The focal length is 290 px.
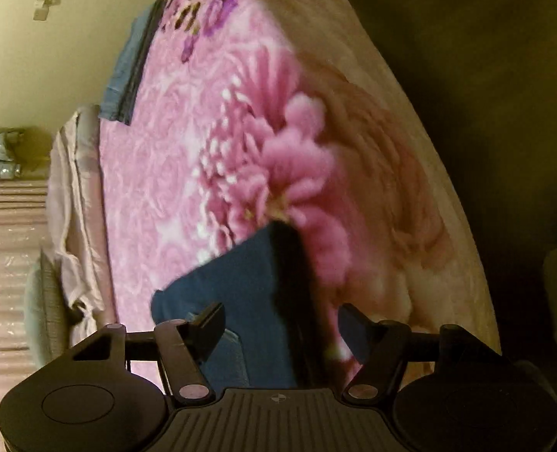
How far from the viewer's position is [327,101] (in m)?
0.21

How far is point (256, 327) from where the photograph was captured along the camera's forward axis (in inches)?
7.50

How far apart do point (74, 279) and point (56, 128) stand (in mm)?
1695

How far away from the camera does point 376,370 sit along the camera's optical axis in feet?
0.21

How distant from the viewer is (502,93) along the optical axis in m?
0.45

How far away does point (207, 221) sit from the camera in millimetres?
295

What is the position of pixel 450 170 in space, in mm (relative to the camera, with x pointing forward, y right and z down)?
(556, 386, -130)

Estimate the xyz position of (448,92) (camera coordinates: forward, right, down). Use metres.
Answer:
(0.543, 0.402, -0.323)

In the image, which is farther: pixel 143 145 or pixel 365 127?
pixel 143 145

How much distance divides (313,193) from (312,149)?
0.03 m

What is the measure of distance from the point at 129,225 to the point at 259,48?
45.4 cm

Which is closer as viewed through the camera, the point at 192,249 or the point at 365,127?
the point at 365,127

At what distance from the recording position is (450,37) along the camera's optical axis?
51.7cm

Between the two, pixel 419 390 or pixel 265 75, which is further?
pixel 265 75

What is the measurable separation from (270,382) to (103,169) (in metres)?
0.90

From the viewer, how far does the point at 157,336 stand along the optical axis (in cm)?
8.3

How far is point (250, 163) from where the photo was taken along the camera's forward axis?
24.2 cm
